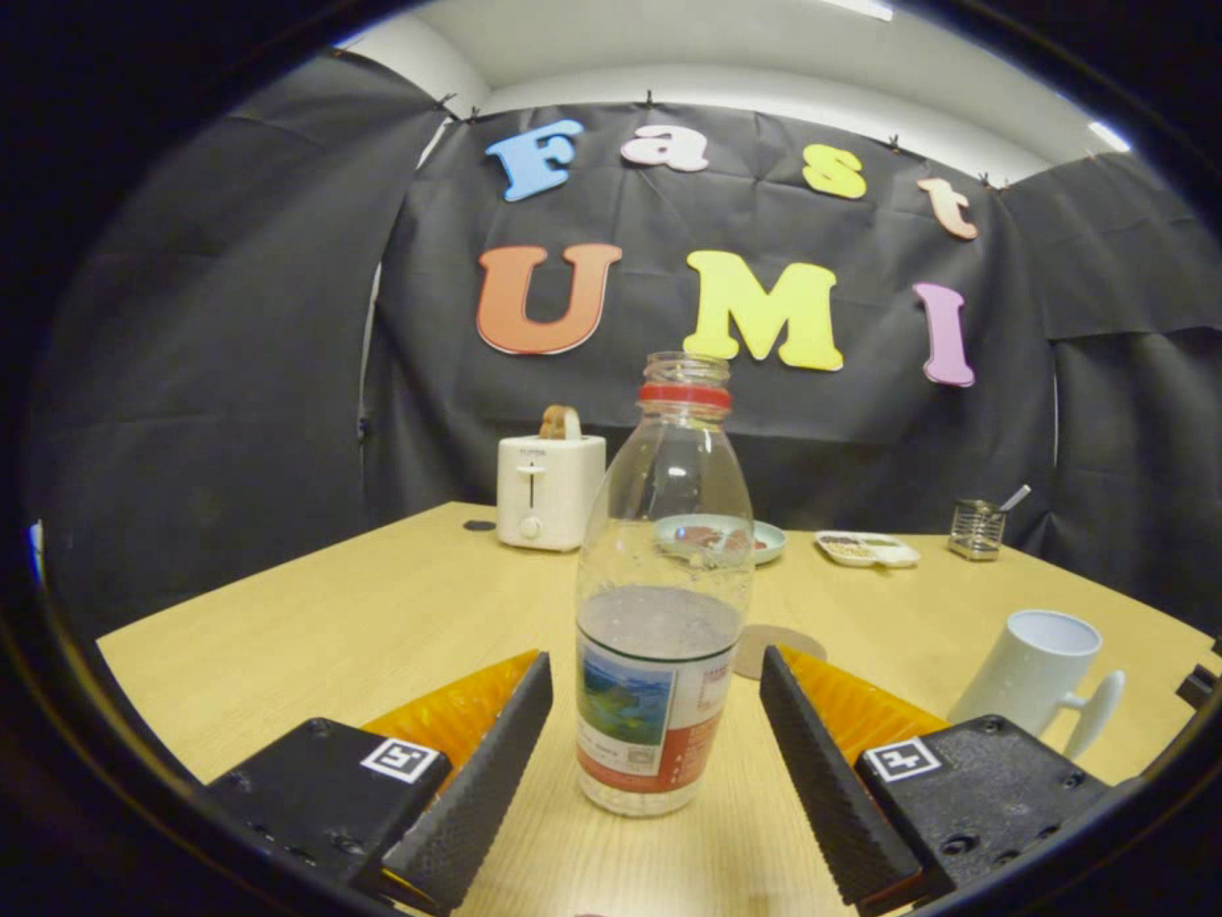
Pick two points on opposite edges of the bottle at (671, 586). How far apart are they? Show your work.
True span ≈ 5.9 cm
Edge pixels: (577, 573), (749, 597)
Span in pixels = √((749 − 577)² + (597 − 573)²) = 174 px
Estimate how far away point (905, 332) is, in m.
0.81
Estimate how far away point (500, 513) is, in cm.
54.9
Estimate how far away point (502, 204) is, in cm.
78.0
